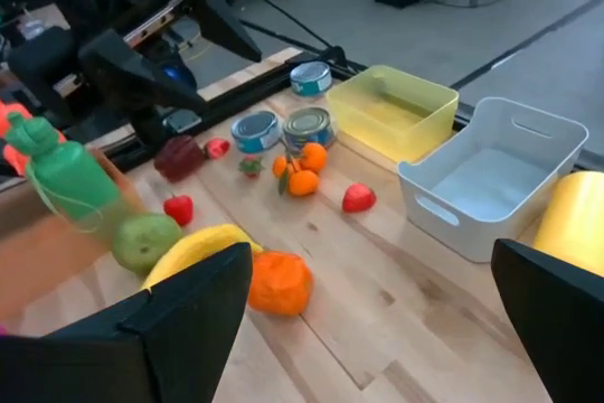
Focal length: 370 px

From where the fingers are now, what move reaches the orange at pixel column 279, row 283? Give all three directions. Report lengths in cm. It needs 7.6cm to the left, 14.8cm down and 21.0cm forward.
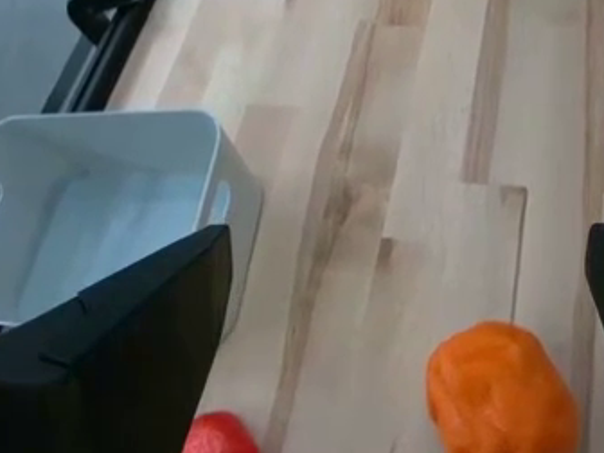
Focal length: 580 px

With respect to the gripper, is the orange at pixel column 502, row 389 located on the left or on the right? Right!
